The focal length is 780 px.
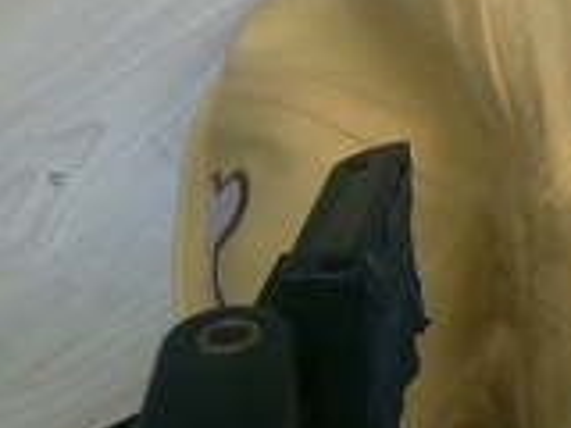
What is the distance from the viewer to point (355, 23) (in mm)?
145

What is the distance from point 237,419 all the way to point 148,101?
205 millimetres

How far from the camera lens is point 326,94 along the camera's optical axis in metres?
0.147

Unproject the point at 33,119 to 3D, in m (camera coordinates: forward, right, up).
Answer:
(0.267, -0.076, 0.030)

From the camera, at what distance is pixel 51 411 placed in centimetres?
25.8

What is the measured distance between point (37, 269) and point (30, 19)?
0.080 metres

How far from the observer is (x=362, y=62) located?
0.470ft

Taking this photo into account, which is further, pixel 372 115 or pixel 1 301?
pixel 1 301

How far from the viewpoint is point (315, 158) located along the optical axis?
14.6cm

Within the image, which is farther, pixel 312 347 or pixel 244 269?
pixel 244 269

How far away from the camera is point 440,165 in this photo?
5.24 inches

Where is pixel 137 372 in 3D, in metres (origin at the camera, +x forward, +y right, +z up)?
(0.253, -0.043, -0.048)

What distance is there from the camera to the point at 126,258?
0.842 feet

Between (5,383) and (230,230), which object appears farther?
(5,383)

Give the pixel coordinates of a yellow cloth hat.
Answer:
(515, 222)

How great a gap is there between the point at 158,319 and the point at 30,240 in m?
0.047

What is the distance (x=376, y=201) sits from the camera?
3.64 inches
